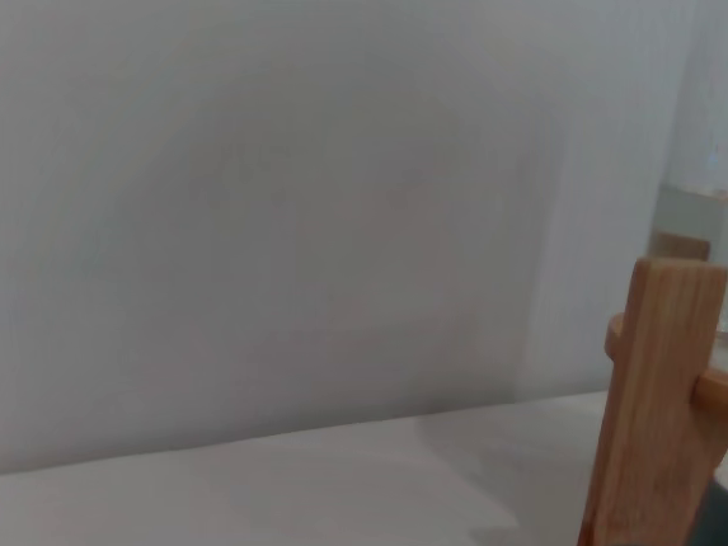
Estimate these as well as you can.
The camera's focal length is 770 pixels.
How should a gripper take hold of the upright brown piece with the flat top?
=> Grip it firmly across its flat sides near the top, and move it slowly so the attached parts don't bump anything.
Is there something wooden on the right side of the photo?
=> Yes, there is.
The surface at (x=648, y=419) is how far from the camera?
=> Close to 284 millimetres.
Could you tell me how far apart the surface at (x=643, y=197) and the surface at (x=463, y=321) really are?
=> I'd say 173 millimetres.
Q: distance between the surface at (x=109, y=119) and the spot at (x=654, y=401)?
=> Around 255 millimetres, point to point.
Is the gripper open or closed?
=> Can't tell; no gripper jaws are clearly visible.
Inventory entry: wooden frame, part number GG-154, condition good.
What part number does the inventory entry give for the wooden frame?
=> The part number given is GG-154.
